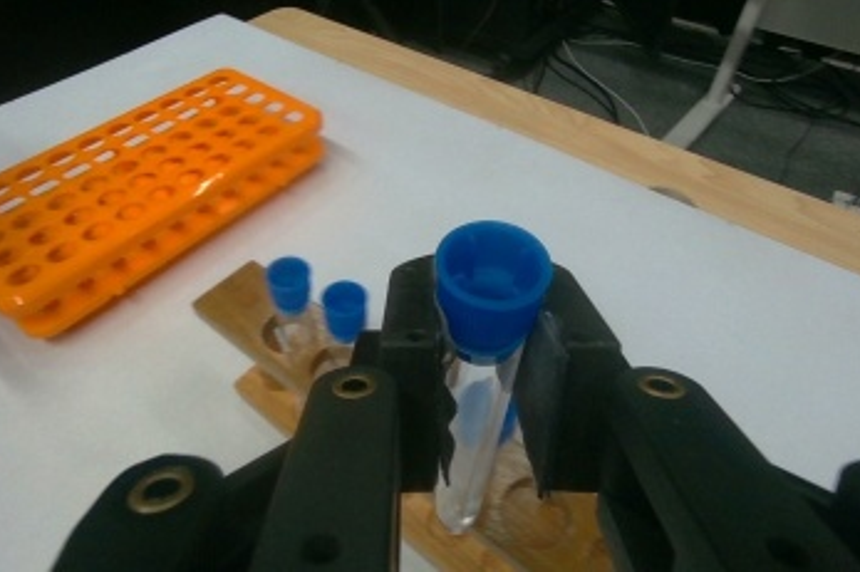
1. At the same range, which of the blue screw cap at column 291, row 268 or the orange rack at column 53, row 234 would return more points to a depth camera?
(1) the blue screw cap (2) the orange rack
2
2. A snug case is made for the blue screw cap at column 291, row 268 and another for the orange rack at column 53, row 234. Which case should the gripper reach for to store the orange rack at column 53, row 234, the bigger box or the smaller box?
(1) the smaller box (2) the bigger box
2
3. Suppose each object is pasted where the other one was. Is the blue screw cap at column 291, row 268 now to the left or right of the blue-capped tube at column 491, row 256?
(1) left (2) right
2
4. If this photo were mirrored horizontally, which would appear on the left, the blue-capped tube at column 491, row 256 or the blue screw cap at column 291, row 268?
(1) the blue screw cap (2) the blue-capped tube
2
